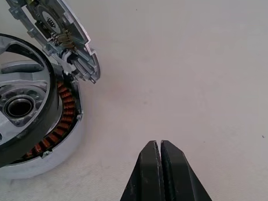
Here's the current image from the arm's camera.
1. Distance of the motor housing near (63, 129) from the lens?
About 6.2 in from the camera.
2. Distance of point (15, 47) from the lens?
About 6.3 in from the camera.
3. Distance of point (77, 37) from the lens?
About 5.2 in from the camera.
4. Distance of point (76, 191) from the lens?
About 6.2 in from the camera.
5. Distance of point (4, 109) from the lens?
About 5.8 in from the camera.
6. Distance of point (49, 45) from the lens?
About 6.5 in from the camera.
